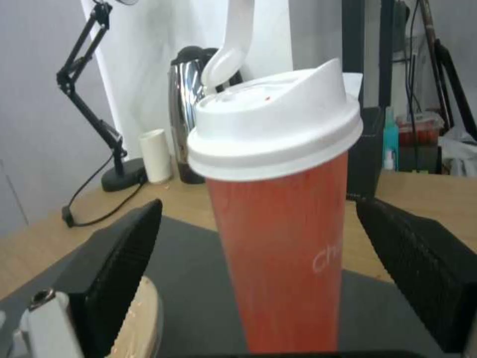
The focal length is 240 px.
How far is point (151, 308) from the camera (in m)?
0.21
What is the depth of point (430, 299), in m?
0.08
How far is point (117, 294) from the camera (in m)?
0.08
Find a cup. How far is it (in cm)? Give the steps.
Pixel: (153, 142)
Endpoints: (143, 159), (169, 153)
Span in pixels = sqrt((169 - 143)**2 + (159 - 153)**2) = 27 px
Physical span ~ 6.8 cm
Distance = focal length * physical span / span in pixels = 240 * 6.8 / 27 = 60.4 cm
